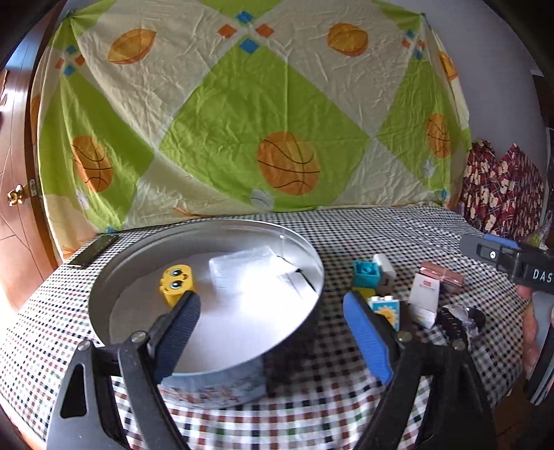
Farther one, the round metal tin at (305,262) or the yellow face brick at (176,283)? the round metal tin
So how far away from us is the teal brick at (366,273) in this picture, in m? 0.238 meters
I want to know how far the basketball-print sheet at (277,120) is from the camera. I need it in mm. 435 millimeters
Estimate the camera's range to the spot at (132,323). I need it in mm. 200 millimeters
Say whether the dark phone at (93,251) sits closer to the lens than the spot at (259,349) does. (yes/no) no
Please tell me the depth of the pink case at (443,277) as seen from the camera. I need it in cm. 21.9 centimeters
